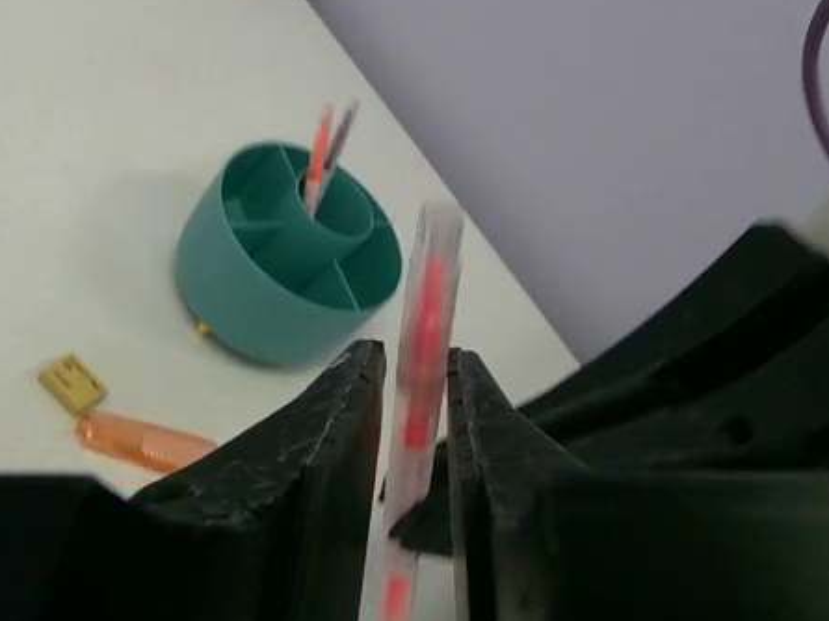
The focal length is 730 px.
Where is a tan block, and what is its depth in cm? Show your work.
Position in the image: (71, 380)
Edge pixels: (51, 362), (95, 407)
Apparent size = sqrt((95 - 51)**2 + (407 - 362)**2) = 63 px
Real size ~ 3.6 cm
Distance = focal length * real size / apparent size = 730 * 3.6 / 63 = 41.7 cm
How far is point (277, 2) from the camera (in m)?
0.832
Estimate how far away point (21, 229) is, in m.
0.468
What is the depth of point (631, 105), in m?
0.745
